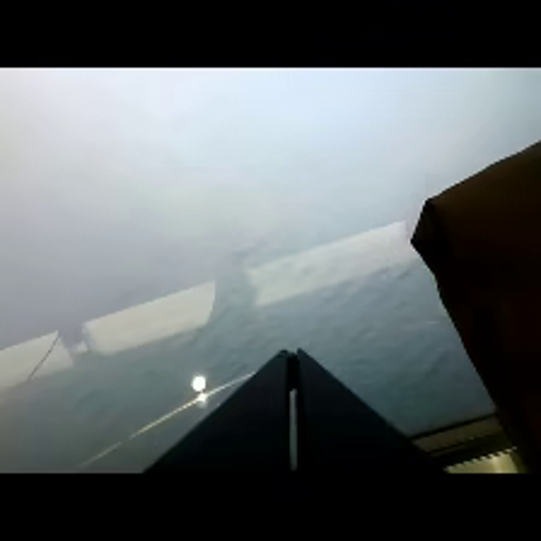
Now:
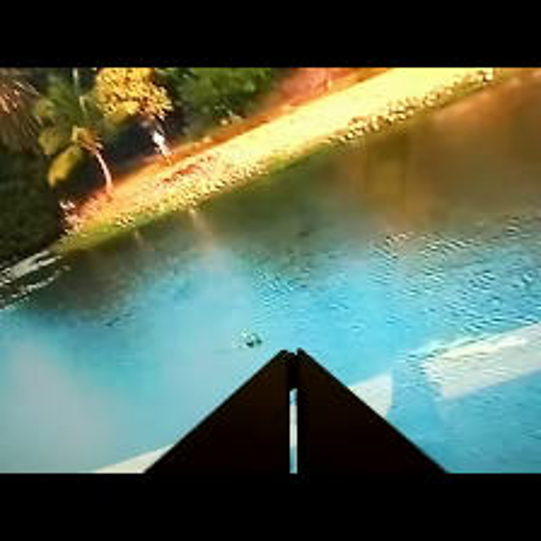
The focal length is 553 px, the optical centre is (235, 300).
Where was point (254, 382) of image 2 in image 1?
on the gripper
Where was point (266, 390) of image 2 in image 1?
on the gripper
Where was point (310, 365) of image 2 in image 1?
on the gripper
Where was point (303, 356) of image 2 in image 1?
on the gripper
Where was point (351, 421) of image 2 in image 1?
on the gripper
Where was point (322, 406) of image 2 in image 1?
on the gripper
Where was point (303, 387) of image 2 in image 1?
on the gripper
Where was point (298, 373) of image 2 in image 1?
on the gripper
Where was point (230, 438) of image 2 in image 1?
on the gripper
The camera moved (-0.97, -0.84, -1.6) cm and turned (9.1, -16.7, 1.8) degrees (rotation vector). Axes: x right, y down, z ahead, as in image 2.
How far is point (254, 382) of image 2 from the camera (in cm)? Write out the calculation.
Match in image 1: it moves with the camera, so can't triangulate
Depth by eye ≈ 13.7 cm
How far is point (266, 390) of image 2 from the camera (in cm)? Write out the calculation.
Match in image 1: it moves with the camera, so can't triangulate
Depth by eye ≈ 13.3 cm
